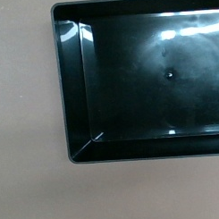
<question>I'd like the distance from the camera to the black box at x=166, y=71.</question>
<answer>60.4 cm.</answer>
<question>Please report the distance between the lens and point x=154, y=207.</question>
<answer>63.9 cm.</answer>
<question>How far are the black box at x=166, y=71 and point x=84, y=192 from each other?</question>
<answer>27.2 cm.</answer>
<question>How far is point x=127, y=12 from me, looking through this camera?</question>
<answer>59.6 cm.</answer>
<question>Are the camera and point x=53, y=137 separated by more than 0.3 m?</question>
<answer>Yes.</answer>
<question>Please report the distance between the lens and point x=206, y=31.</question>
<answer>57.8 cm.</answer>
